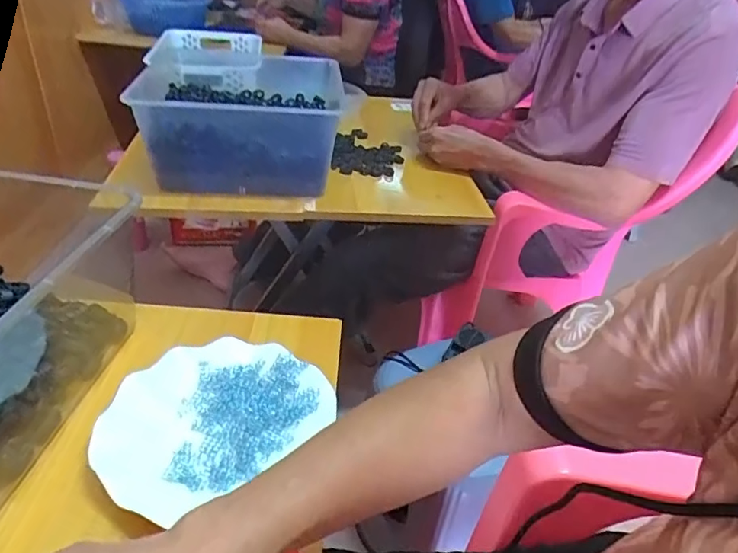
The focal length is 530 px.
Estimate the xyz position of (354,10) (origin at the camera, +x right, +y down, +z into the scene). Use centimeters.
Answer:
(-3.8, -72.2, 142.2)

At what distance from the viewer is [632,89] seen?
0.913 meters

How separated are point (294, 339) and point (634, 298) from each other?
39.2cm

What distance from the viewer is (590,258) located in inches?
40.96

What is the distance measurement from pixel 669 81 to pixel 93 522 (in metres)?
0.946

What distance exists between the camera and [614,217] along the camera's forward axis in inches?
34.46

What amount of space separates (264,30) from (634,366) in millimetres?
1689

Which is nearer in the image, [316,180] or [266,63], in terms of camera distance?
[316,180]

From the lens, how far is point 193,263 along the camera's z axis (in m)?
1.416

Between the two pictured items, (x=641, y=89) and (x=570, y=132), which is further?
(x=570, y=132)

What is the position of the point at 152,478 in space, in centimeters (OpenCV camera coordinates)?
(-16.4, 15.3, 39.7)

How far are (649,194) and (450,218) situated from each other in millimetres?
324

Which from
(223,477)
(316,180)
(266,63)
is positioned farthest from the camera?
(266,63)

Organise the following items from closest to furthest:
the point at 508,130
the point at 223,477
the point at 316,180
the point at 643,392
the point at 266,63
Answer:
the point at 643,392 → the point at 223,477 → the point at 316,180 → the point at 266,63 → the point at 508,130

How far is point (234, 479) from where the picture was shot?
40.6cm

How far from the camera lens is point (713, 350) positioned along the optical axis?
23.0 cm

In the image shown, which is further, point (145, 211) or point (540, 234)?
point (540, 234)

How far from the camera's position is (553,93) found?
1.157m

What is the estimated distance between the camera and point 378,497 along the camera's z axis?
0.308 metres

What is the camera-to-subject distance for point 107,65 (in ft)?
5.242

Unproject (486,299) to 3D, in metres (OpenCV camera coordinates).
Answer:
(0.237, 0.047, 1.062)

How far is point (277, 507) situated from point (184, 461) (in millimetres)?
162

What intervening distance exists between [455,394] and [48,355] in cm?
37.6
